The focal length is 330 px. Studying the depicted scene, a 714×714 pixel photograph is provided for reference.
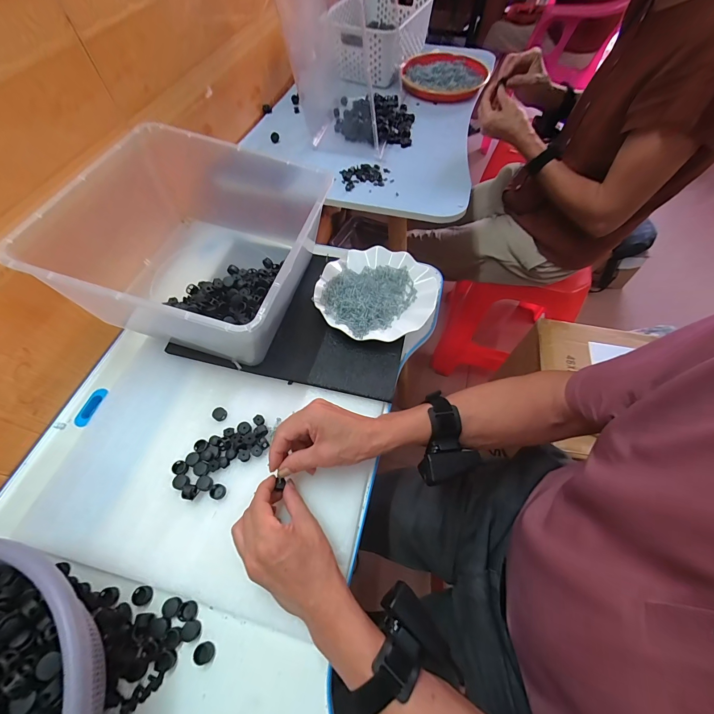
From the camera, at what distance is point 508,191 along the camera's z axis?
828 millimetres

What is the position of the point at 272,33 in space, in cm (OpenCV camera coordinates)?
(-19.2, -73.4, 75.0)

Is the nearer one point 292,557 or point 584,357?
point 292,557

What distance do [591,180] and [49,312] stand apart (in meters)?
0.867

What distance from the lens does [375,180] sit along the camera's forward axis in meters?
0.621

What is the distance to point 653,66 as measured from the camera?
463 mm

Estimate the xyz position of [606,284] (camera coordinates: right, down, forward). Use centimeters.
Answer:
(112.7, -32.7, 149.1)

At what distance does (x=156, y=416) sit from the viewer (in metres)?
0.444

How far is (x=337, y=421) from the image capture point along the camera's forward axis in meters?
0.365

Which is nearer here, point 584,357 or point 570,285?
point 584,357

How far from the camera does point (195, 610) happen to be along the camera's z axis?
34.5 centimetres

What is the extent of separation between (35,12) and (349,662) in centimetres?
70.8

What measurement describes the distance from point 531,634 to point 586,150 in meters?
0.731

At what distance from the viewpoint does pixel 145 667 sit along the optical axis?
32.4cm

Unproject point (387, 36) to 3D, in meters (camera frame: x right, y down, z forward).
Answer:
(0.069, -0.726, 0.749)

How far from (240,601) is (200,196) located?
0.606 meters

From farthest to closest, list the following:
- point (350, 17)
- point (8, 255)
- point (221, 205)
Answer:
point (350, 17) > point (221, 205) > point (8, 255)

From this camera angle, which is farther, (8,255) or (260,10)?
(260,10)

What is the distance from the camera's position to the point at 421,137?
728 mm

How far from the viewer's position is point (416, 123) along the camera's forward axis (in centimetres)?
75.5

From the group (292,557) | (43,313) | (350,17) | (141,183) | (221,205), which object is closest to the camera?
(292,557)

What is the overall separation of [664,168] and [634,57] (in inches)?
6.93

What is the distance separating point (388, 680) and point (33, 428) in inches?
20.09
